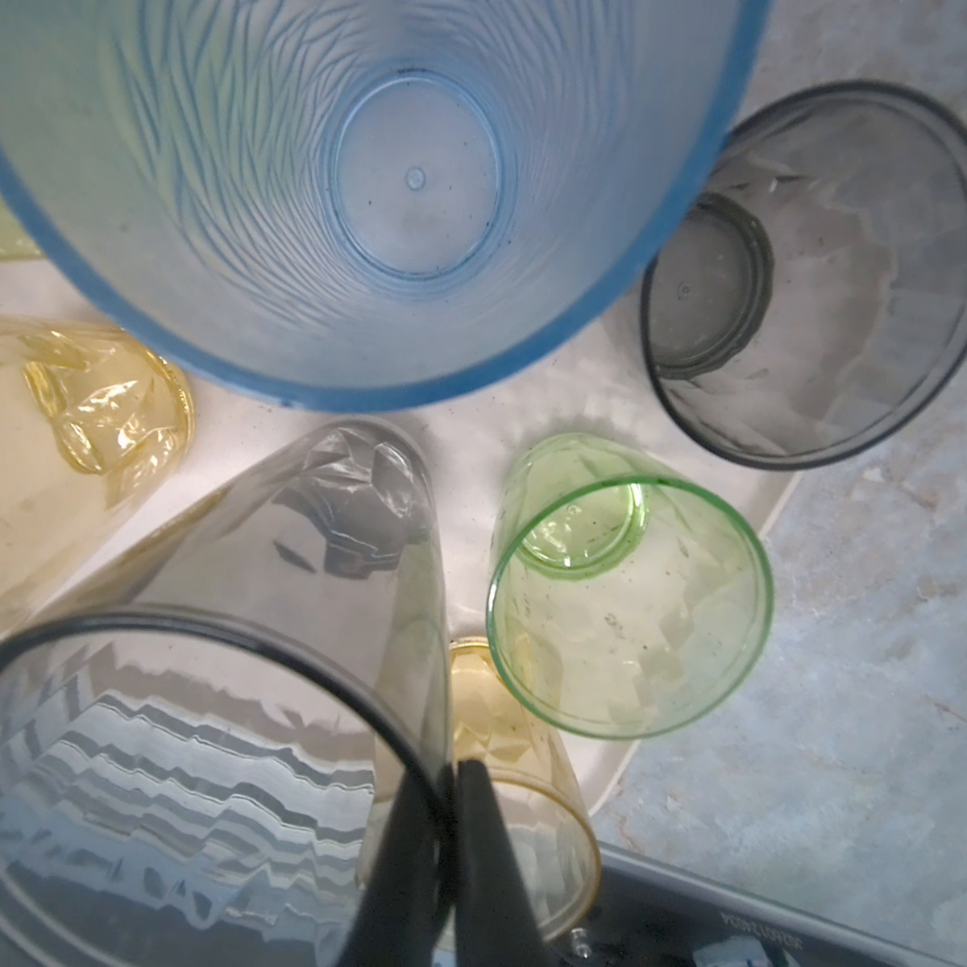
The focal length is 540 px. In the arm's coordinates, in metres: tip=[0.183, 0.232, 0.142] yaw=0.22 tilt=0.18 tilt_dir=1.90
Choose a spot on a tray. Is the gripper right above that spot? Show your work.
Tray: at (546, 404)
Spot straight below the gripper: (460, 520)
Error right in the picture ~ 0.033 m
Error up in the picture ~ 0.045 m
Picture right, in the arm's axes = (cos(yaw), sin(yaw)) = (cos(0.22), sin(0.22)) = (0.976, 0.218)
Picture up, in the arm's axes = (-sin(yaw), cos(yaw)) = (-0.218, 0.976)
Move = error right * picture right + error up * picture up = 0.033 * (0.976, 0.218) + 0.045 * (-0.218, 0.976) = (0.022, 0.051) m
Goal = tip + move = (0.183, 0.232) + (0.022, 0.051) = (0.205, 0.283) m
Distance to move = sqrt(0.022**2 + 0.051**2) = 0.056 m
Lined up (within 0.02 m)? 0.056 >= 0.02, so no
